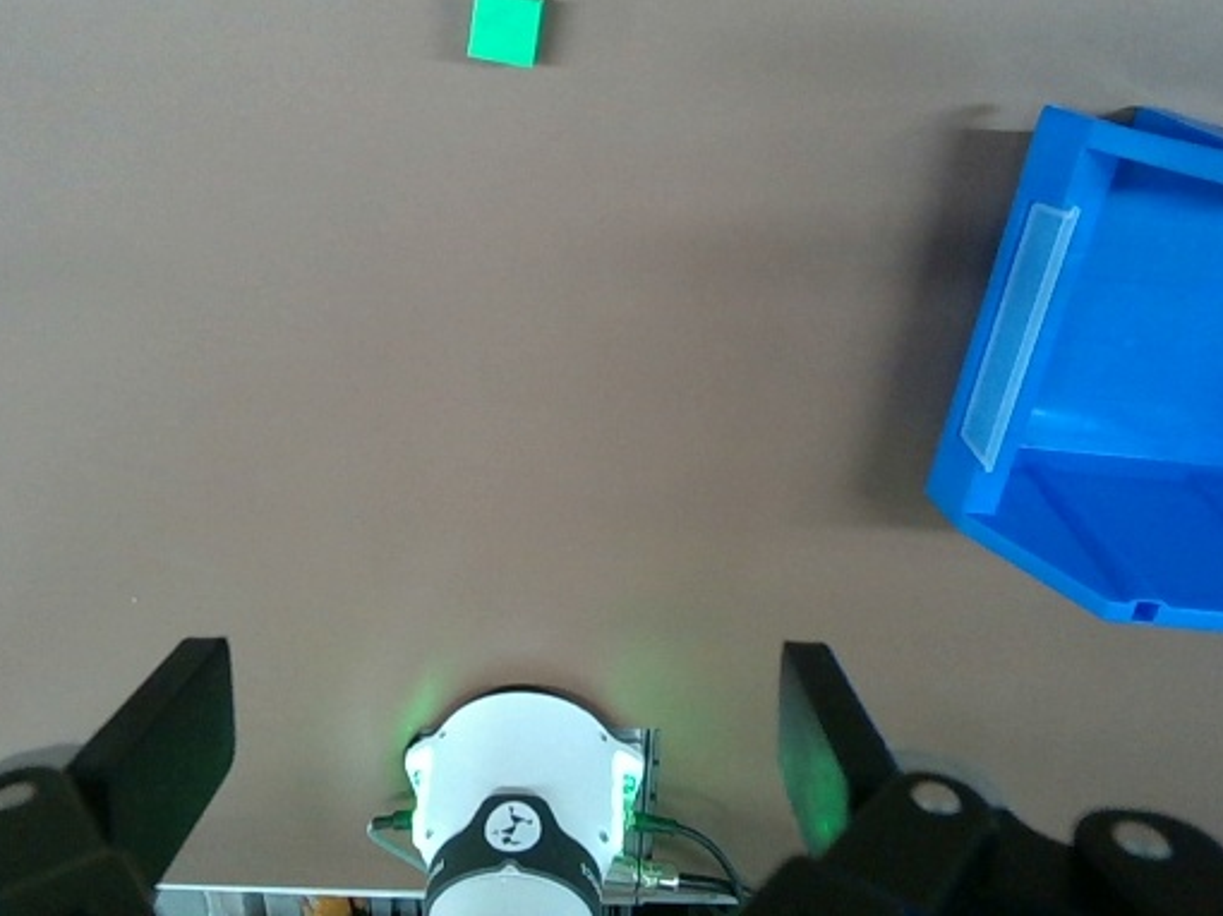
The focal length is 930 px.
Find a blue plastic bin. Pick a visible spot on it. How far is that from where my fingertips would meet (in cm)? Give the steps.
Where the fingertips would meet: at (507, 701), depth: about 16.4 cm
Blue plastic bin: at (1130, 449), depth: about 60.7 cm
Forward = object depth - fingertip depth = 60.7 - 16.4 = 44.3 cm
Right of the fingertips: about 38.2 cm
Down from the fingertips: about 0.3 cm
Distance = sqrt(forward^2 + right^2 + down^2) = sqrt(44.3^2 + 38.2^2 + 0.3^2) = 58.5 cm
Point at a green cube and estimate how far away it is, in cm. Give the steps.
Position in the image: (507, 17)
Opposite edges: (470, 23), (539, 30)
Span in the image = sqrt((539 - 470)^2 + (30 - 23)^2) = 69 px
True span: about 3.6 cm
Depth = focal length * true span / span in the image = 930 * 3.6 / 69 = 48.5 cm
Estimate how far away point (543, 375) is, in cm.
59.7
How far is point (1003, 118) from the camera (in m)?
0.519
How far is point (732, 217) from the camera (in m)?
0.549
